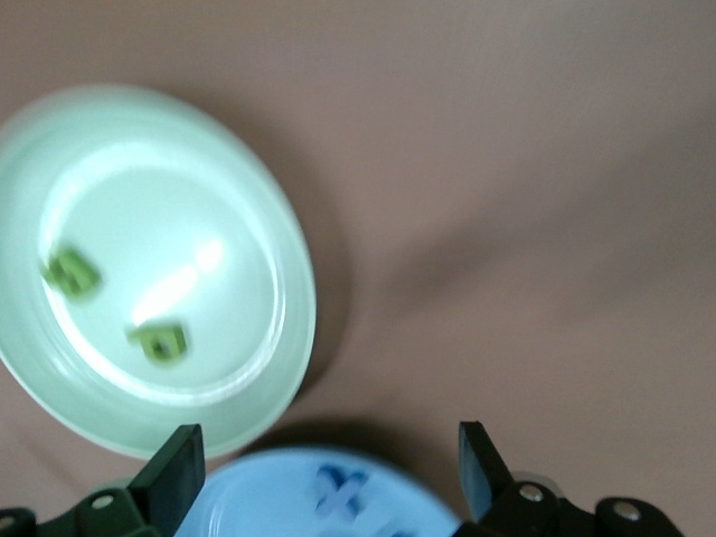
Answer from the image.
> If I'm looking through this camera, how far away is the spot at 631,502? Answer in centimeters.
9.6 cm
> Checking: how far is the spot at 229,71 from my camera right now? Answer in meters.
0.206 m
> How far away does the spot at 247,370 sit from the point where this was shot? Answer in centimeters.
22.6 cm
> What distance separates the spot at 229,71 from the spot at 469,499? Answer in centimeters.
20.6 cm
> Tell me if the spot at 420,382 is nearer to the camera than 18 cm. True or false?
False
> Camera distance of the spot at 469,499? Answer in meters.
0.132 m
